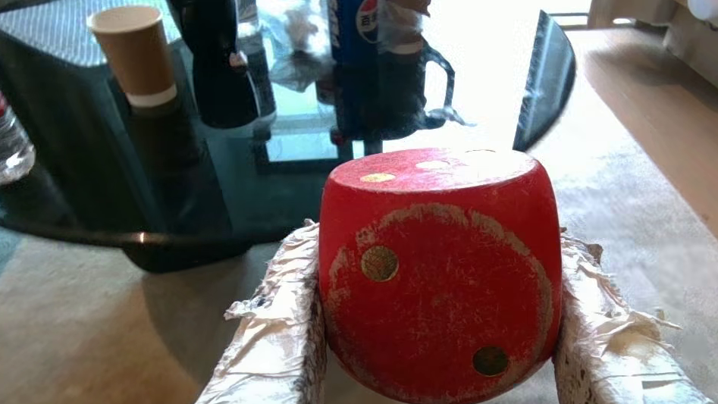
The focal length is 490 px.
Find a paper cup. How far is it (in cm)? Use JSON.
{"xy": [123, 26], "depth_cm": 51.9}
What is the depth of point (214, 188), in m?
0.48
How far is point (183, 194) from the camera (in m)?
0.47
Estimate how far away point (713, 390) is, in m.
0.81
